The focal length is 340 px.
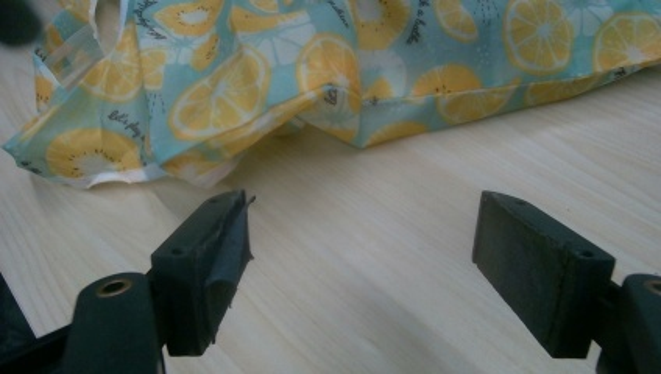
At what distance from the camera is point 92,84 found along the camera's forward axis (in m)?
0.184

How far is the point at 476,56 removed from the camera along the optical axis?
185mm

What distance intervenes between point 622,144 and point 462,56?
105 millimetres

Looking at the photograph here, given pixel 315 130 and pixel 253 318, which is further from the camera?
pixel 315 130

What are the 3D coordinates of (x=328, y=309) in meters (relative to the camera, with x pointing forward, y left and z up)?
(0.147, 0.001, -0.053)

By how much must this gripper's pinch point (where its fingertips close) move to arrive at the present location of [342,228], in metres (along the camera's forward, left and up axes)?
(0.056, 0.003, -0.014)

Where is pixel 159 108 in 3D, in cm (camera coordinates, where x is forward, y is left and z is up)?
(15.2, 7.6, 3.5)

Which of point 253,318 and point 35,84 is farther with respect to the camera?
point 35,84

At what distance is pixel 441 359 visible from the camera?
13.4 centimetres

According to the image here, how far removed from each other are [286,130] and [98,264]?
0.117 meters

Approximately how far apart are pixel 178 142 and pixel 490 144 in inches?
6.48

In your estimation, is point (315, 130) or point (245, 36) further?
point (315, 130)

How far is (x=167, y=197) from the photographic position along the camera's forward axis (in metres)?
0.184

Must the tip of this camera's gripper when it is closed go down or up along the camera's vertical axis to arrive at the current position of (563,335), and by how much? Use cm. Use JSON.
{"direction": "down", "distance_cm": 2.4}

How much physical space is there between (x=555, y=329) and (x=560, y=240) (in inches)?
0.71

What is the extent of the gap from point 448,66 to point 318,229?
0.370 ft

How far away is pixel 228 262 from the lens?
81 mm

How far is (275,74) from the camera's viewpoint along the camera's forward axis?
0.145 m

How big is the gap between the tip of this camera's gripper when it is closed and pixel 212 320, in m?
0.057

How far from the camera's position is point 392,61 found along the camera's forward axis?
180 mm

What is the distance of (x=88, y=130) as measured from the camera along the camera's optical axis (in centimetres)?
18.4

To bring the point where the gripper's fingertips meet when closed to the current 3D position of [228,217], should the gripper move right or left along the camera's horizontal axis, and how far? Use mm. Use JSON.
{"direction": "left", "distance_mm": 34}

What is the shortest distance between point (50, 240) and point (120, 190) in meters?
0.040

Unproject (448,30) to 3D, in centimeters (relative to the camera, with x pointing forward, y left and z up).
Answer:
(17.8, -6.2, 8.3)

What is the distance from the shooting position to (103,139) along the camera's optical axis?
0.606 ft
